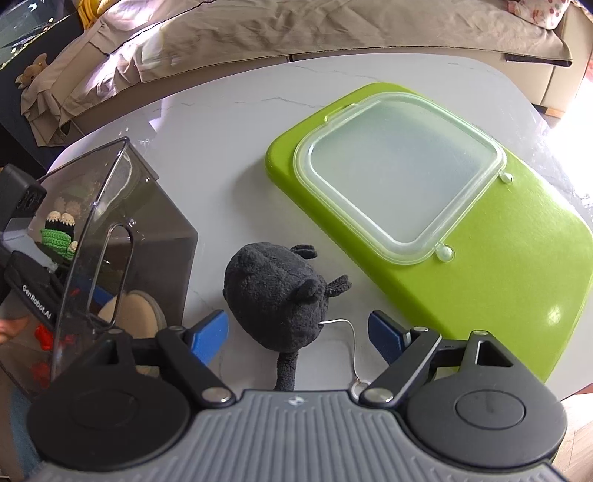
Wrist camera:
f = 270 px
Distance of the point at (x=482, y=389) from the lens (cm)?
Close to 5.0 cm.
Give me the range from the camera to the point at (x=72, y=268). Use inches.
5.4 in, roughly.
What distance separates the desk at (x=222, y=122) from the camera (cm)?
It's about 38.8 cm away.
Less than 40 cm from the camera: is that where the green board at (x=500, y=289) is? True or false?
True.
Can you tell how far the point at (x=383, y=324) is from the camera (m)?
That's 0.115 m.
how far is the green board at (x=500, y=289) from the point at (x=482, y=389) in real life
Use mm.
That's roughly 179 mm.
